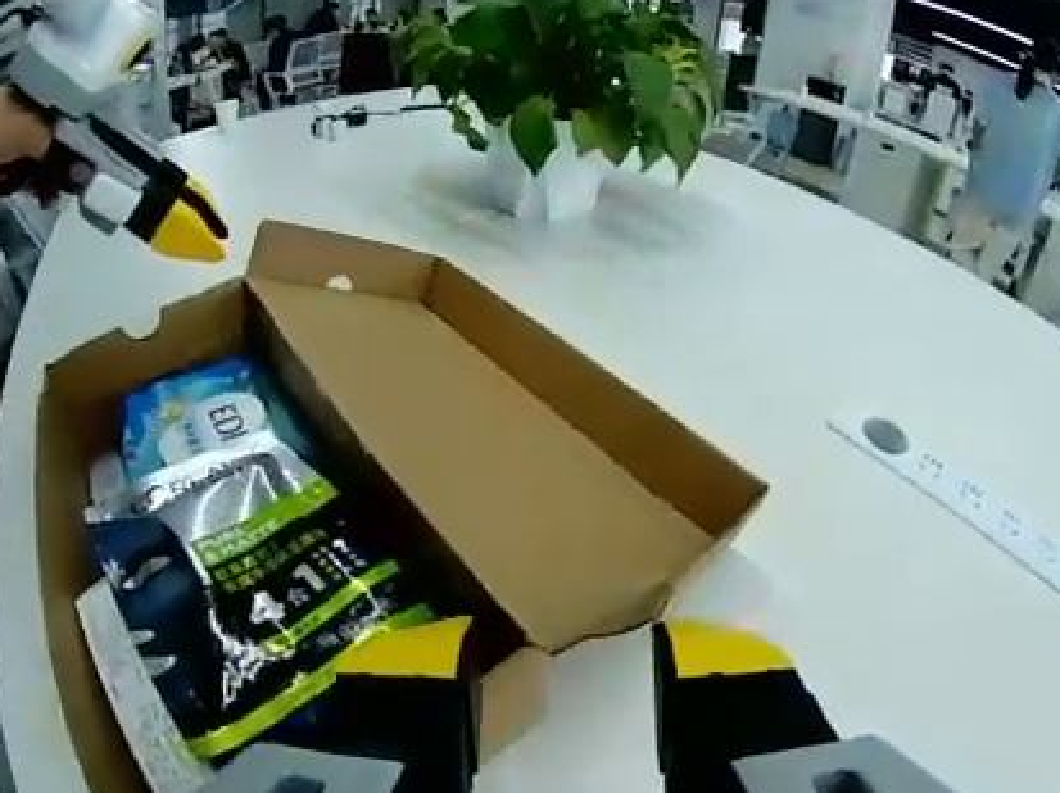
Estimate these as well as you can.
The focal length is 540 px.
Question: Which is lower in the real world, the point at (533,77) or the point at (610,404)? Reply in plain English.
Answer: The point at (610,404) is lower.

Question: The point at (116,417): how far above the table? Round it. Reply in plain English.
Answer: Its height is 0.04 meters.

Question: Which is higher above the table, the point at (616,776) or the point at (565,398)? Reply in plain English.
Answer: The point at (565,398) is higher.

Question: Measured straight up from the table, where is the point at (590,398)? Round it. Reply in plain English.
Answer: It's 0.04 meters up.

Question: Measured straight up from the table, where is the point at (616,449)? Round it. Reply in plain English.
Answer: Its height is 0.02 meters.

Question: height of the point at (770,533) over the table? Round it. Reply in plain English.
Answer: Its height is 0.00 meters.

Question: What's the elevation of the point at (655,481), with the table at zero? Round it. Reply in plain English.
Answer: Its height is 0.02 meters.

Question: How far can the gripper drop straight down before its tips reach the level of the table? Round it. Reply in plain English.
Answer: The drop is 0.12 meters.

